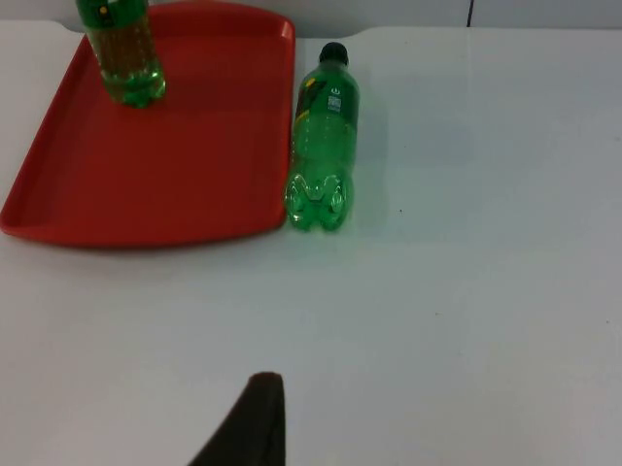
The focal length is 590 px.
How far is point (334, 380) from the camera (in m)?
0.424
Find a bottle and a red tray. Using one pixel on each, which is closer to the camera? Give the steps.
Bottle: at (318, 189), depth ≈ 48.1 cm
Red tray: at (189, 169), depth ≈ 57.6 cm
Depths: 48.1 < 57.6
Closer to the camera: bottle
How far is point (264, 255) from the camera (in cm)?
50.2
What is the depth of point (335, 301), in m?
0.468
